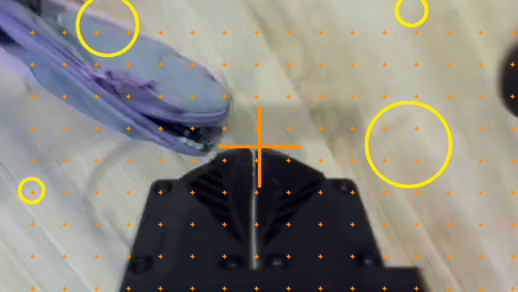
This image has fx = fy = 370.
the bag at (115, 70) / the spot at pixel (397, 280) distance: 0.233 m
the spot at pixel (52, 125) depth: 0.343 m
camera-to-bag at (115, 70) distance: 0.267 m
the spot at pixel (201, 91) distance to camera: 0.294 m
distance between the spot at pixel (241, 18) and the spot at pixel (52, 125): 0.205 m
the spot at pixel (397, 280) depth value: 0.113 m
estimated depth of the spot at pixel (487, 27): 0.382 m
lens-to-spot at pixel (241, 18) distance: 0.348 m
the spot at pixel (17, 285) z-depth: 0.363 m
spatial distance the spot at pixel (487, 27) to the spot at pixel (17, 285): 0.540 m
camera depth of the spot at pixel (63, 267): 0.366 m
